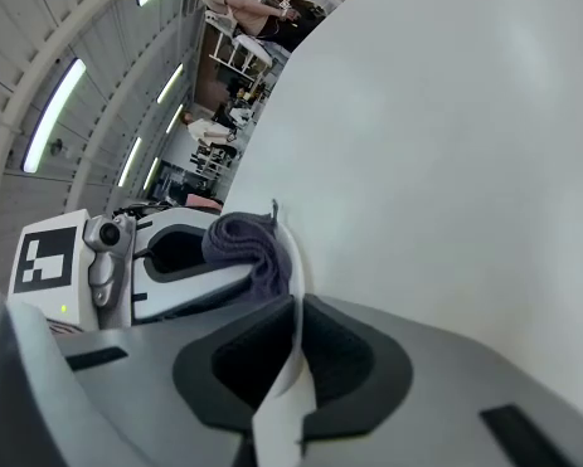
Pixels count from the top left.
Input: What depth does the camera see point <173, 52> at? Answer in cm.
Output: About 279.1 centimetres
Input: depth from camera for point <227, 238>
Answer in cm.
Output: About 13.6 centimetres
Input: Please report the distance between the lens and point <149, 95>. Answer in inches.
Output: About 123.3 inches
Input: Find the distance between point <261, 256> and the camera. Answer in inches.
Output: About 5.6 inches
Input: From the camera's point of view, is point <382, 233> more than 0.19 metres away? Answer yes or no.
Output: No
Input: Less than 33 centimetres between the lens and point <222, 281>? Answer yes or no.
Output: Yes
